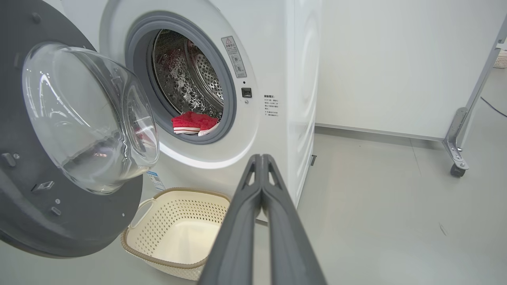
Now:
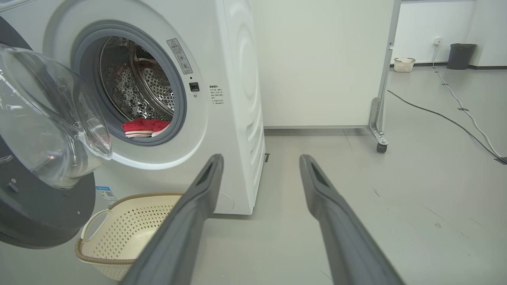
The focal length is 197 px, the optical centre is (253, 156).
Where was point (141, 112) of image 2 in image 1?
[191, 101]
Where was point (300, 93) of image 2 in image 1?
[366, 91]
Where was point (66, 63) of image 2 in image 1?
[120, 56]
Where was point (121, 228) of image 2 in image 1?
[163, 216]
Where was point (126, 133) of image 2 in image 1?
[174, 129]
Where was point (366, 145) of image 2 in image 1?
[437, 163]
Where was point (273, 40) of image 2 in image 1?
[344, 27]
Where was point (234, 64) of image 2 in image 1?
[296, 69]
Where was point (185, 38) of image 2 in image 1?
[243, 39]
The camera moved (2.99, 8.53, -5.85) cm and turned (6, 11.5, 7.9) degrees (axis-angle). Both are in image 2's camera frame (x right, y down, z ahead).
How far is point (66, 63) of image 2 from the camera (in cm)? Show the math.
Same point in image 1: (120, 56)
Lens distortion: too large to triangulate
Depth ≈ 49.9 cm
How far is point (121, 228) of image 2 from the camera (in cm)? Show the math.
Same point in image 1: (163, 216)
Lens distortion: small
Without the rotation = (163, 216) rotated by (-6, -11.5, -7.9) degrees = (117, 266)
Disparity in y = 266 - 228 = 38 px
Pixels from centre = 266 - 156 = 110 px
Depth = (focal length · move down - pixels from centre · move ahead) / disparity = (197 · 8.53 - 110 · (-5.85)) / 38 = (1680.41 - (-643.5)) / 38 = 2323.91 / 38 = 61.2 cm
